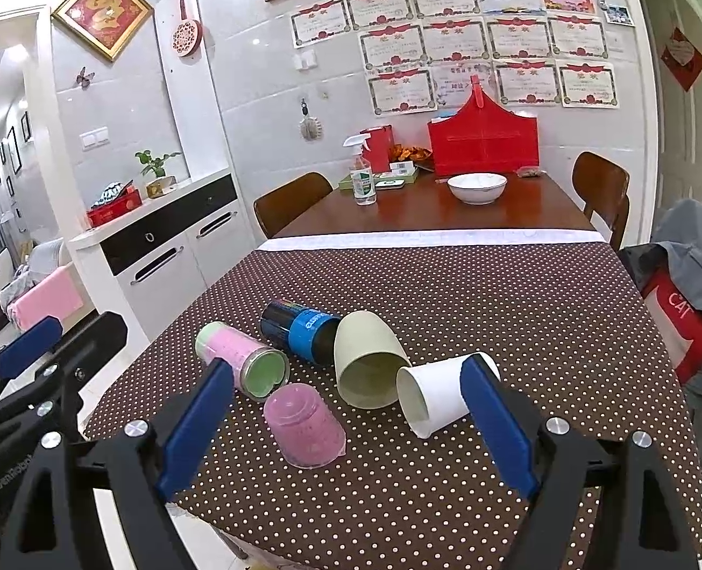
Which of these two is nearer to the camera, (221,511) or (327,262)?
(221,511)

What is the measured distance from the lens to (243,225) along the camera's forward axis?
1786 mm

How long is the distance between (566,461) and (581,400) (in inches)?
12.01

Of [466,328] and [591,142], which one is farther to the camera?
[591,142]

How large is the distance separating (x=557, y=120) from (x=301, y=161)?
1.21 meters

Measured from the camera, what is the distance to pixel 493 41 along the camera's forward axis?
97.5 cm

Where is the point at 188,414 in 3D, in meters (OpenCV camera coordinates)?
(-0.046, 0.037, 0.081)

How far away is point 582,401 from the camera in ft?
0.91

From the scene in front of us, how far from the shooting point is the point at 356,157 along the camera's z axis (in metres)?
0.96

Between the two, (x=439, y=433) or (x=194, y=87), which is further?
(x=194, y=87)

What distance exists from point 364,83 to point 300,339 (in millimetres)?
1272

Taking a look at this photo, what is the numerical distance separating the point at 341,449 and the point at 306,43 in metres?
1.56

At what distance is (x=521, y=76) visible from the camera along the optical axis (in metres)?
1.01

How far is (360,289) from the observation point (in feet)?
1.88

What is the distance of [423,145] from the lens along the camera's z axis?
4.331 feet

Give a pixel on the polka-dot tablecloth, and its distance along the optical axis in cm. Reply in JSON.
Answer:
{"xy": [532, 315], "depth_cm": 41.2}

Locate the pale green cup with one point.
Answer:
[366, 362]

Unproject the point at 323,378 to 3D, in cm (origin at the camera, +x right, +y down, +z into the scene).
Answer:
(-3.4, 11.7, 40.5)

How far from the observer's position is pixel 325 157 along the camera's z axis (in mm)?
1494
